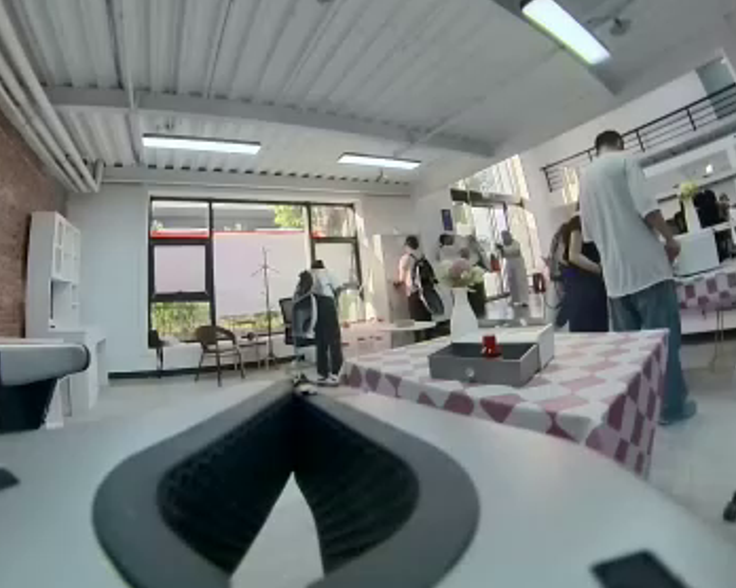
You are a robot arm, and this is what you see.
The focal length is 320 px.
additional distance point x=330, y=43 beyond the box at x=491, y=364	1.25 metres.
lens-to-point x=34, y=411 distance	0.19 metres.
